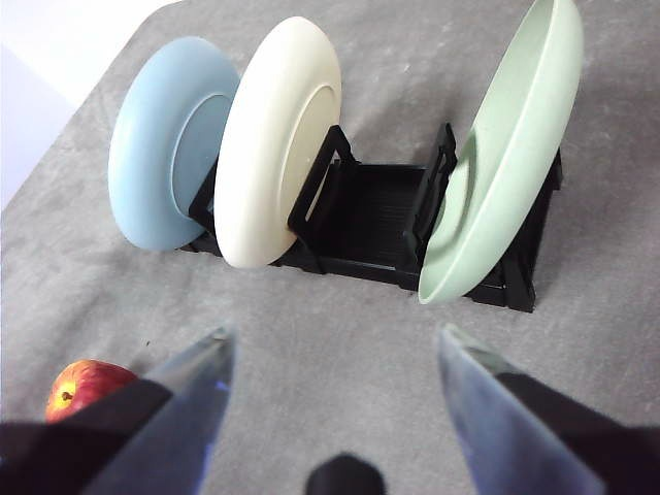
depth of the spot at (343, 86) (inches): 21.6
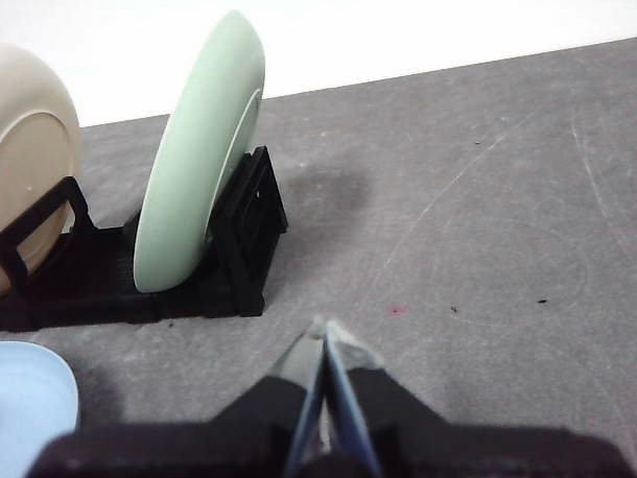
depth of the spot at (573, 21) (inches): 26.2
